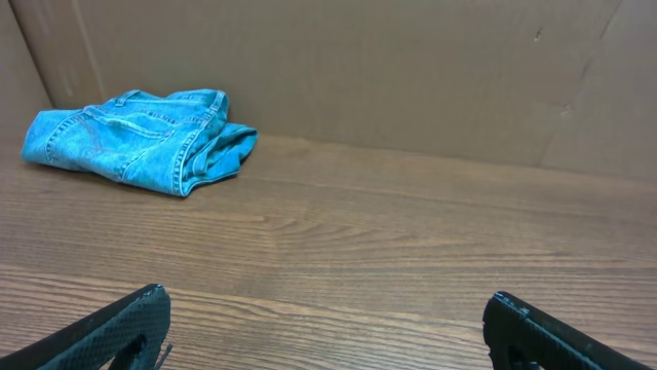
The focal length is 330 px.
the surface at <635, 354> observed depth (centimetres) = 29
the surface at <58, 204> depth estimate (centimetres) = 38
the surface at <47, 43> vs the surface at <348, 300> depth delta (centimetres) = 25
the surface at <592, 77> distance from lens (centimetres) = 53
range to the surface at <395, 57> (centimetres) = 53
